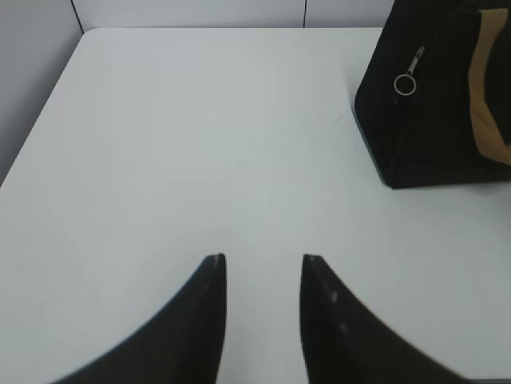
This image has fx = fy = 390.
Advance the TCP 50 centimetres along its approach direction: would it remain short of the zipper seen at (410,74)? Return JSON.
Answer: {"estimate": false}
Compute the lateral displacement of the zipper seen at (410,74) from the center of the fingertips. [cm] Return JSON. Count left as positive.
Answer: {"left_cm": -14.6}
